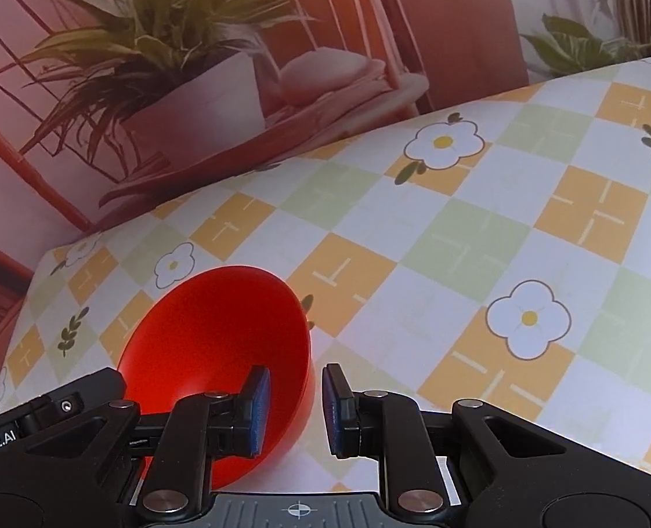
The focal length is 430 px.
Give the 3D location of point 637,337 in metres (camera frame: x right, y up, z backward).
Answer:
(0.150, -0.033, -0.165)

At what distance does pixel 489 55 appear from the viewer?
38.9 cm

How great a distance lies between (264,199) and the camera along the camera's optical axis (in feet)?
1.073

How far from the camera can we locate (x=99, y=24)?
0.942 ft

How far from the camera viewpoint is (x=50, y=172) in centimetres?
38.7

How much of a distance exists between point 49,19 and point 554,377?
1.408 feet

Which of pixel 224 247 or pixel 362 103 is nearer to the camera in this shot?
pixel 224 247

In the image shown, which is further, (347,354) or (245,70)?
(245,70)

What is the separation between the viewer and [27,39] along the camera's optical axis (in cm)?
26.7

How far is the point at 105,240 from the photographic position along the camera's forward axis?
0.404 metres

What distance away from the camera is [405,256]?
24.7cm

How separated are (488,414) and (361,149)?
0.863 ft

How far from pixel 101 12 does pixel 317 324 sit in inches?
11.99

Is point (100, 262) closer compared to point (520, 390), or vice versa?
point (520, 390)

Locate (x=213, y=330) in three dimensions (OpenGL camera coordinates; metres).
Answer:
(-0.055, -0.033, -0.207)

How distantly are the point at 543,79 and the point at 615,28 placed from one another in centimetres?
12.1

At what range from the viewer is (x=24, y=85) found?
299mm

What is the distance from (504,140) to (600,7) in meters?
0.277

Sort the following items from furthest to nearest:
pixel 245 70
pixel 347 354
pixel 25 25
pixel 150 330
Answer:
pixel 245 70 → pixel 25 25 → pixel 347 354 → pixel 150 330

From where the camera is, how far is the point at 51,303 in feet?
1.233

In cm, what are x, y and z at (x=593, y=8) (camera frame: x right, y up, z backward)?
(29.5, 27.5, -34.0)

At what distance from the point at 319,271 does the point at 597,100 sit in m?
0.240

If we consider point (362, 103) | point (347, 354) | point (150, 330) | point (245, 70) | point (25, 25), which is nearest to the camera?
point (150, 330)
